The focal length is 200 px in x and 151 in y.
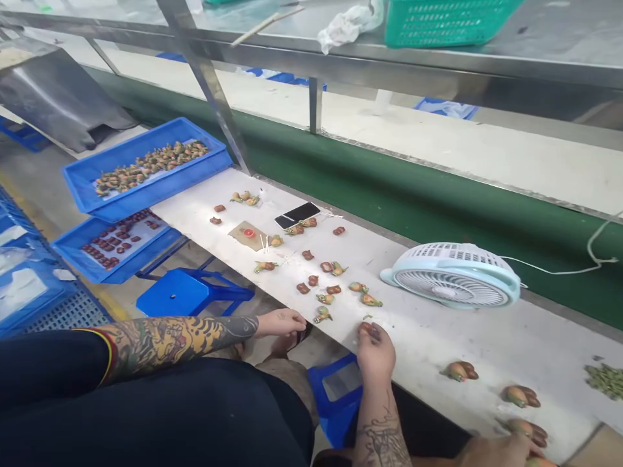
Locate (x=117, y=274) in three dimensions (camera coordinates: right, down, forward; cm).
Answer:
(-85.2, 24.0, 79.1)

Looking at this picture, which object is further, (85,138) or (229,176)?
(85,138)

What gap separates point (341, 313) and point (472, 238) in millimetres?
506

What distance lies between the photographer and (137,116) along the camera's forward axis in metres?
1.039

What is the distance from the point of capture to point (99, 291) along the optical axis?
4.680 feet

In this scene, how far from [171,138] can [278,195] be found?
0.700 m

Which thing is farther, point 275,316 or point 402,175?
point 402,175

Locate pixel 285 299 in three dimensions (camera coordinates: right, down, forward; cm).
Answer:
(-7.8, 25.5, 58.6)

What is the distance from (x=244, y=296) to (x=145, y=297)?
52.7cm

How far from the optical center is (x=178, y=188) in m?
0.780

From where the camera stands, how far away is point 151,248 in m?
0.866

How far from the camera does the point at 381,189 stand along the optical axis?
747 millimetres

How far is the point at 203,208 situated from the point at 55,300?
6.198 ft

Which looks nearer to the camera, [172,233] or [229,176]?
[229,176]

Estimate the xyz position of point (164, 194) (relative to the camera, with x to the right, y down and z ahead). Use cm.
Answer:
(-59.8, -21.0, 76.0)

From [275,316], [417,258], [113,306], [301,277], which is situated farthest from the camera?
[113,306]

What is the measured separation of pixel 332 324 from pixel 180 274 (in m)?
0.792

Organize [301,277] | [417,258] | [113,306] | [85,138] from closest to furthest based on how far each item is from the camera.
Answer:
[417,258], [301,277], [85,138], [113,306]

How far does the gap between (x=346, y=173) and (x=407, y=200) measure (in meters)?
0.249

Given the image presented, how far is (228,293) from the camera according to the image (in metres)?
1.237

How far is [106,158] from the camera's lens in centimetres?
80.0

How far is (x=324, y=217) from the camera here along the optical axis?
2.301 ft

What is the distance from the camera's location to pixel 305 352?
112.9 centimetres
